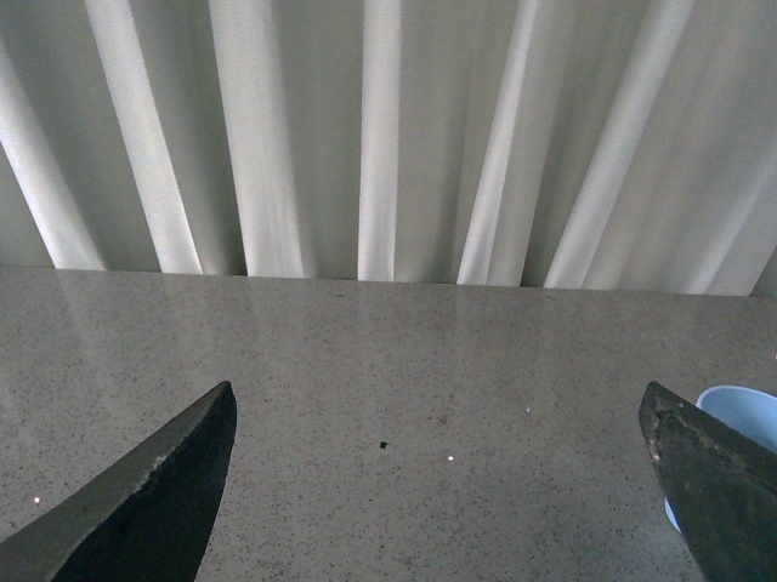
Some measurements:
### How much do the fingers need to go left or right to get in line with the cup at x=746, y=409 in mm?
Roughly 252 millimetres to the right.

### Is moving up or moving down in the wrist cam view what aims the gripper at the cup at x=746, y=409?
I'd say down.

### What advance is still needed to bring the fingertips level with the cup at x=746, y=409 in mm?
About 184 millimetres, forward only.

